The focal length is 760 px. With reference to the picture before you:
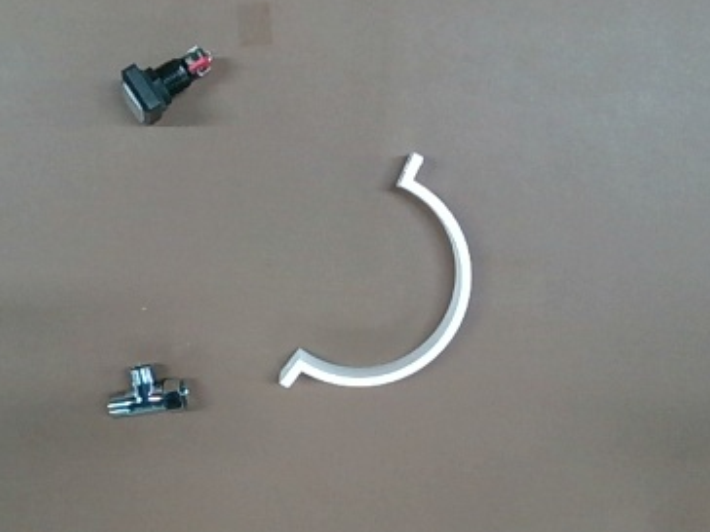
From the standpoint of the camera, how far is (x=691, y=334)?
591 mm

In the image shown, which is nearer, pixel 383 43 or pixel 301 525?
pixel 383 43

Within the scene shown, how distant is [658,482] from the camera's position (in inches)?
23.74

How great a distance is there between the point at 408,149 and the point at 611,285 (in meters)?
0.184

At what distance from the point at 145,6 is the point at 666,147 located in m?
0.391

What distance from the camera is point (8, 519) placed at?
1.868ft

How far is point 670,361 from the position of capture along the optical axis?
593 mm

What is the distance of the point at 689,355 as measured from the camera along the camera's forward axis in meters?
0.593

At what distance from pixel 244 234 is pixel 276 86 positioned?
0.110 meters

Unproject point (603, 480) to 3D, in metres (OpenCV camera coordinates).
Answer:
(0.192, 0.167, 0.600)

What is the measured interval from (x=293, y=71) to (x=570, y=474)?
0.373 metres

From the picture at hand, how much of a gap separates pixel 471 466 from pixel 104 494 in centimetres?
28.7

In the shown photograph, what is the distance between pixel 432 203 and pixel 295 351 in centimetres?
15.0

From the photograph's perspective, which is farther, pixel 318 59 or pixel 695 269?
pixel 695 269

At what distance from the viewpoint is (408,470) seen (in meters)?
0.588

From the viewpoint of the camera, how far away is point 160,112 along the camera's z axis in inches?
20.74

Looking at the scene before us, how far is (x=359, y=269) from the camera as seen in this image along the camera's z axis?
0.568 metres

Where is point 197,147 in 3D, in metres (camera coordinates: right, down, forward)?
(-0.116, -0.087, 0.549)

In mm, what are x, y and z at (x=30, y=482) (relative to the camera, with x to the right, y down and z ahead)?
(-255, 170, 567)

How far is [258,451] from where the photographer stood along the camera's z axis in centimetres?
57.8

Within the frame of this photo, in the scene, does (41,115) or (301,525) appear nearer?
(41,115)
